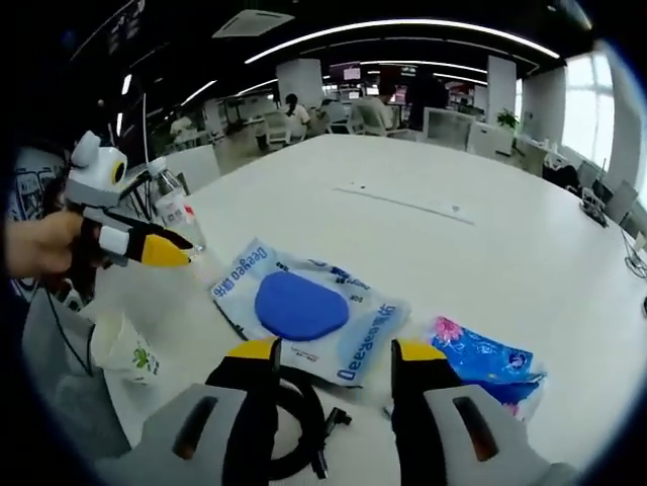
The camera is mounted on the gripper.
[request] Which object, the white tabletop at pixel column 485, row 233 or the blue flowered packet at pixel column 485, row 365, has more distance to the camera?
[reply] the white tabletop
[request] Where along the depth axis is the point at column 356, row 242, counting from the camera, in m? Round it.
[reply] 0.31m
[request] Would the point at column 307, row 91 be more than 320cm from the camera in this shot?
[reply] yes
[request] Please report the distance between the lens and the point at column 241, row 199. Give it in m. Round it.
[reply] 0.47m
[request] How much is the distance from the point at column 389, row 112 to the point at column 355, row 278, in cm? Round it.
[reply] 244cm
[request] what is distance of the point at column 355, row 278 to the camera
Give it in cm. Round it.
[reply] 24cm
